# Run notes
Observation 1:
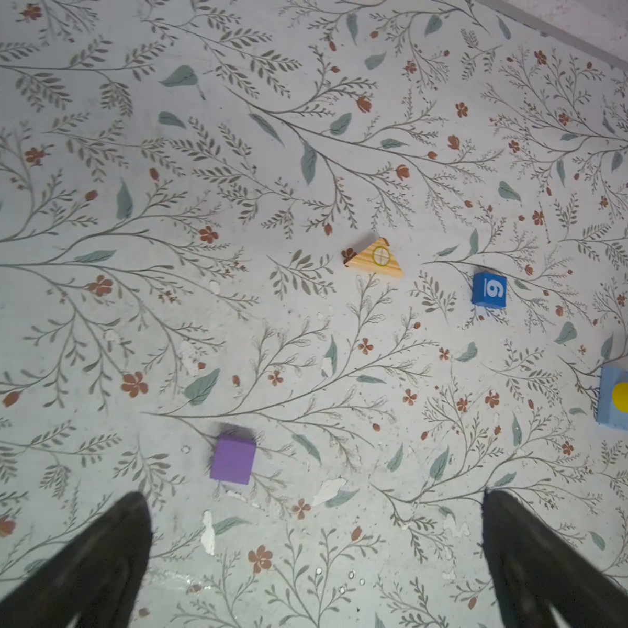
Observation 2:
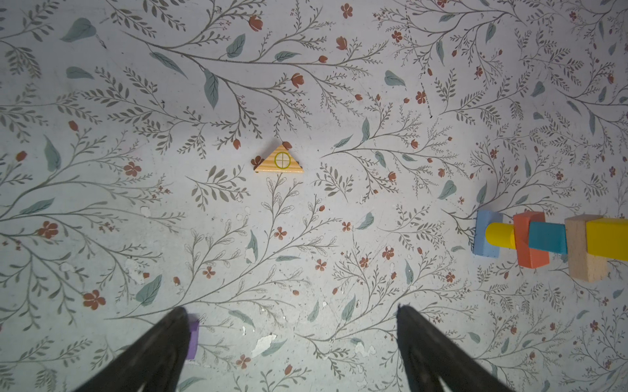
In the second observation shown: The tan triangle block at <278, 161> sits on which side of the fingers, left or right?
Left
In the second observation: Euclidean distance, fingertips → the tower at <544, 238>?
318mm
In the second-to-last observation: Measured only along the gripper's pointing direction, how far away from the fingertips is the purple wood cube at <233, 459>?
135mm
